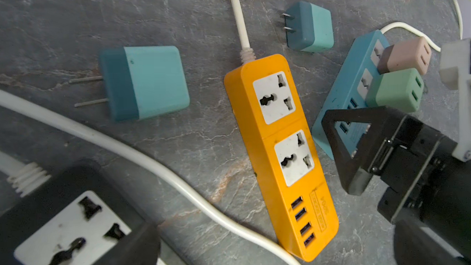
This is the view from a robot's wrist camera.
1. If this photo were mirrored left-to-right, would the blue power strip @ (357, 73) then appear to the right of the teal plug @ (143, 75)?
no
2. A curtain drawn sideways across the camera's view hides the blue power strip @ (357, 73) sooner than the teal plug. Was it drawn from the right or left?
right
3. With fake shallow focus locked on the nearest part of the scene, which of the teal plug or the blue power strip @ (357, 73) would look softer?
the blue power strip
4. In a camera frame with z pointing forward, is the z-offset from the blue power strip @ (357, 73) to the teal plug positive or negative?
negative
